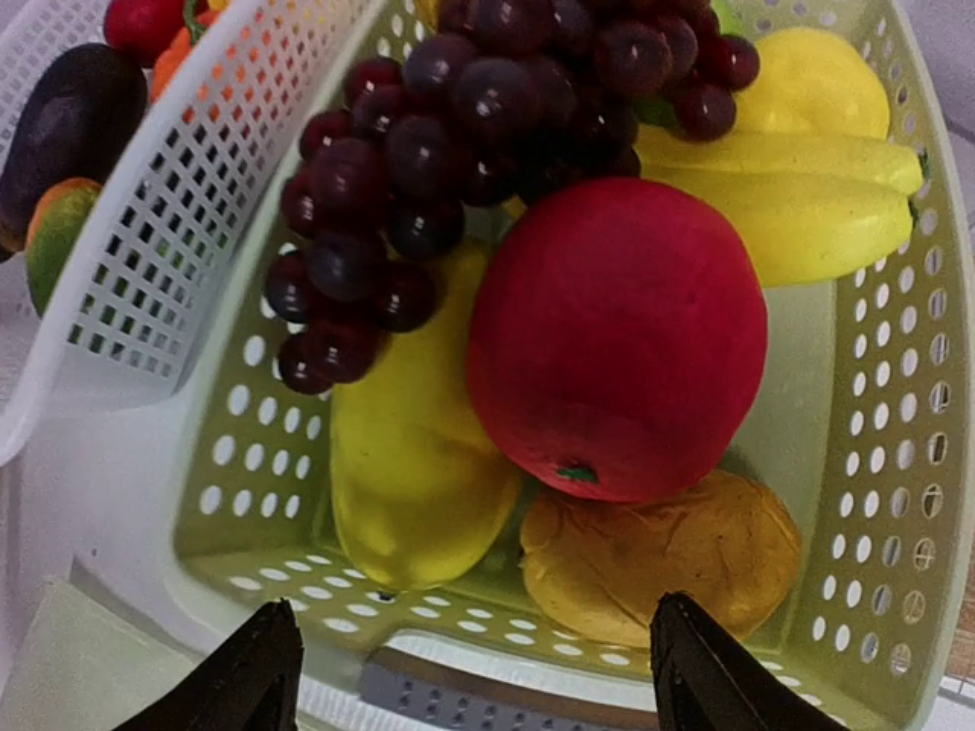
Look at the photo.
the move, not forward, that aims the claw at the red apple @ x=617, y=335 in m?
0.028 right, then 0.050 up
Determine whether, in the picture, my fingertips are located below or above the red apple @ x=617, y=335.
below
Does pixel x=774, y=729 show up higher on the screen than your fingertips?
no
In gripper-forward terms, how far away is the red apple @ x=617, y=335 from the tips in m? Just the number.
0.029
